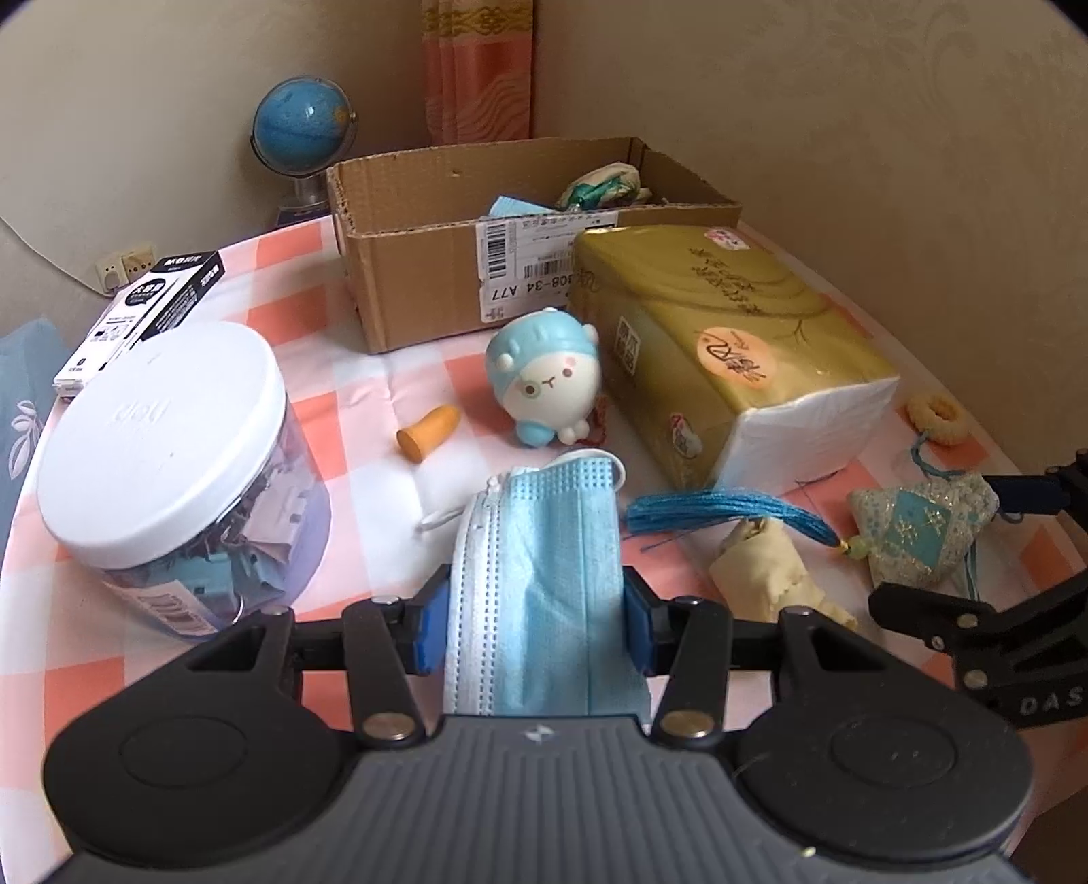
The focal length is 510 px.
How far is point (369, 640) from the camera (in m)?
0.083
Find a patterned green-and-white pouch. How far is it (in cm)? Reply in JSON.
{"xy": [602, 184], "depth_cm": 27.7}
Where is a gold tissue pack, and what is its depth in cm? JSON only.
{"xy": [721, 347], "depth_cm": 16.4}
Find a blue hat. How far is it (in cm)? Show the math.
Pixel: (542, 333)
Endpoints: (486, 368), (583, 326)
Apparent size = √((583 - 486)² + (368 - 326)²) = 106 px
Real size ≈ 4.2 cm
Depth = focal length × real size / apparent size = 510 × 4.2 / 106 = 20.2 cm
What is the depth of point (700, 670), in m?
0.074
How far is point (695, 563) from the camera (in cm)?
17.7
